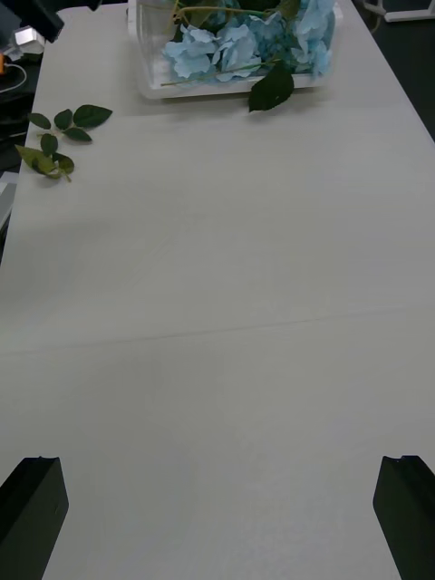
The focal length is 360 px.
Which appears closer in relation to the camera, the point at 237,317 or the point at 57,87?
the point at 237,317

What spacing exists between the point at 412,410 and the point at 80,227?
52.0cm

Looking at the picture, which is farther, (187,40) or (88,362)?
(187,40)

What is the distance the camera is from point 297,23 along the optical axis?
0.607m

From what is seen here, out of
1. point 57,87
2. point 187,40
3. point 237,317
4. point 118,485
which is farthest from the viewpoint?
point 57,87

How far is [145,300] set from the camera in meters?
0.490

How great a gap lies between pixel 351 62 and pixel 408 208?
0.403m

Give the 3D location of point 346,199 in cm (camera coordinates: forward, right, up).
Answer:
(56.7, 21.4, 14.6)

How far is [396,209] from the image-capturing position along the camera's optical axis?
0.555m

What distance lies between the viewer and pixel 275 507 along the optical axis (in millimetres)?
372

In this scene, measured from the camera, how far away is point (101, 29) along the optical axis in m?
0.827

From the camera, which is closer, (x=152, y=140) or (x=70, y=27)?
(x=152, y=140)

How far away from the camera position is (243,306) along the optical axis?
0.482 meters

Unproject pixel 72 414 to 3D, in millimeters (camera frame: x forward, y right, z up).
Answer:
(421, -167, -147)

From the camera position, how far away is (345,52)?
76.2cm

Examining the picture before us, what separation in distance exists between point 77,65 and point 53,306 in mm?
579

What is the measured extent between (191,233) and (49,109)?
0.421 meters

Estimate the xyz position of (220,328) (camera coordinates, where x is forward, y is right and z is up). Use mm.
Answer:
(467, 10, -49)

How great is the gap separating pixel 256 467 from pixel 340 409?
119 mm

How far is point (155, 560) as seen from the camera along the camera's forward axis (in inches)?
13.90

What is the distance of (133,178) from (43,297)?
247mm

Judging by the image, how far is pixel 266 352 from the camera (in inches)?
17.78

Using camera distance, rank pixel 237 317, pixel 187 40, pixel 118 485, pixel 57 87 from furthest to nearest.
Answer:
pixel 57 87, pixel 187 40, pixel 237 317, pixel 118 485
